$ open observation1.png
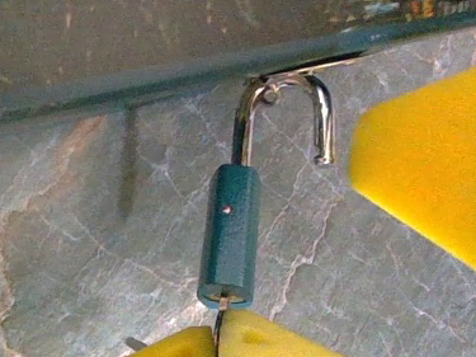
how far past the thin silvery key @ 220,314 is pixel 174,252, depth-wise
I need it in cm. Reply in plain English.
I'd say 5.3 cm.
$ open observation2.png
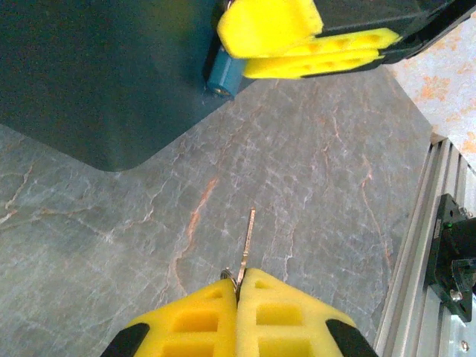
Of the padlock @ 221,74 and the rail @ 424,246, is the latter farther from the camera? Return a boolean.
true
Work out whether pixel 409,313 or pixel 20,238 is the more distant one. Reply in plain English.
The more distant is pixel 409,313.
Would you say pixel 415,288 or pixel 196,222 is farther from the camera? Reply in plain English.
I think pixel 415,288.
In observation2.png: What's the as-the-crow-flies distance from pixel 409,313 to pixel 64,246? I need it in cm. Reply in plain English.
Around 31.5 cm, point to point.
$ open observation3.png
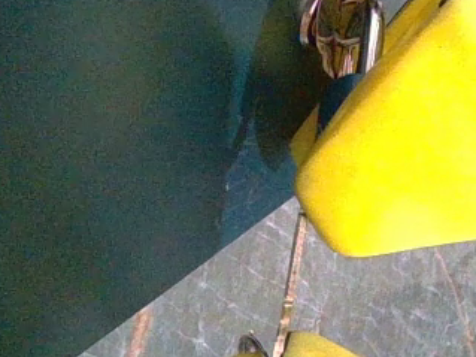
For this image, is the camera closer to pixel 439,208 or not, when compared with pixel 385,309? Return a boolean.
true
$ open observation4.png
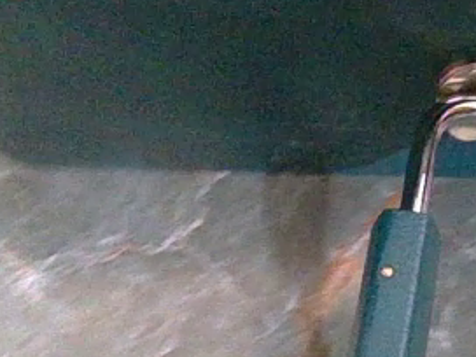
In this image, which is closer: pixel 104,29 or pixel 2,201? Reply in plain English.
Pixel 104,29, by the look of it.
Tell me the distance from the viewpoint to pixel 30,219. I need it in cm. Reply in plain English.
Roughly 13.1 cm from the viewpoint.
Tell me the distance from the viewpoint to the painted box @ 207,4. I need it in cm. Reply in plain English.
Close to 8.2 cm.
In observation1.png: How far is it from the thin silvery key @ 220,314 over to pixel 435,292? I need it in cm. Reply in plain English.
Best guess: 14.6 cm.
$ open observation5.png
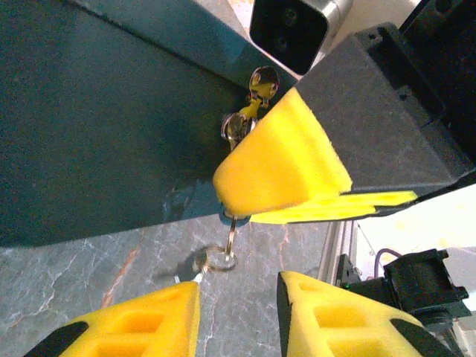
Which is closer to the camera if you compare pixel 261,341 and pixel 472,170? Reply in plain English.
Going with pixel 472,170.
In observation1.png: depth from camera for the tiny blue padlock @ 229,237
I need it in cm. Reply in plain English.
9.3 cm from the camera.
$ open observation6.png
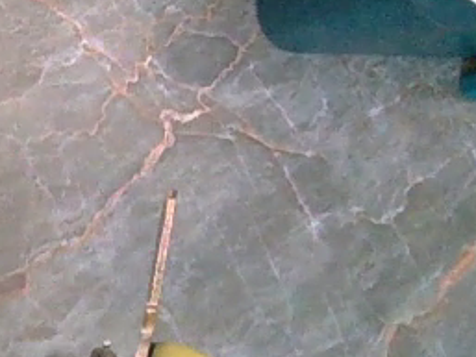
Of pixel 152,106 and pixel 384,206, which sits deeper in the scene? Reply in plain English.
Pixel 384,206 is the more distant one.
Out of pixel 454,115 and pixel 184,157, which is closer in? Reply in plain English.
Pixel 184,157, it seems.
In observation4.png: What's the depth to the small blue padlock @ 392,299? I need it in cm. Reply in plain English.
Approximately 9.0 cm.
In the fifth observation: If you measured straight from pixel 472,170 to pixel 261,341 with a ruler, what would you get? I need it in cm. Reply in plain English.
I'd say 22.6 cm.
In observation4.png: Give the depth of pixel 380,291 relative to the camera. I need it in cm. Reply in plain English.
Roughly 9.1 cm from the viewpoint.
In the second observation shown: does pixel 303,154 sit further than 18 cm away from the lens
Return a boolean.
true
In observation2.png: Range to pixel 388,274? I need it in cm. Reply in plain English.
The camera is 29.7 cm from pixel 388,274.
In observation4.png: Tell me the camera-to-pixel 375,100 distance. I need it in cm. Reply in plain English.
About 10.7 cm.
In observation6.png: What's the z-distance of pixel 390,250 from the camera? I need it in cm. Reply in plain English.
Roughly 22.8 cm from the viewpoint.
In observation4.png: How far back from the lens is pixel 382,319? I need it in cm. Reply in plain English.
About 8.9 cm from the camera.
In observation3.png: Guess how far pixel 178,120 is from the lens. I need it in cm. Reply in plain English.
Looks like 7.4 cm.
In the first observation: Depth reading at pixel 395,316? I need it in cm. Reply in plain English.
Close to 19.6 cm.
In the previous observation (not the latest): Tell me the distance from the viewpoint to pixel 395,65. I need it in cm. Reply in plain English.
Depth: 10.8 cm.
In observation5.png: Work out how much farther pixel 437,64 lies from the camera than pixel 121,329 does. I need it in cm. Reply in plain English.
Around 3.1 cm, I think.
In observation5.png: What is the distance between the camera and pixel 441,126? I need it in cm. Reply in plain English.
About 9.9 cm.
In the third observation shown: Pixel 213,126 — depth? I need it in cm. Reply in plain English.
I'd estimate 8.3 cm.
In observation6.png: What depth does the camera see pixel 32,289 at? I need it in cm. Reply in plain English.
Depth: 17.5 cm.
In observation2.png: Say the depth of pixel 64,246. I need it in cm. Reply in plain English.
Depth: 15.1 cm.
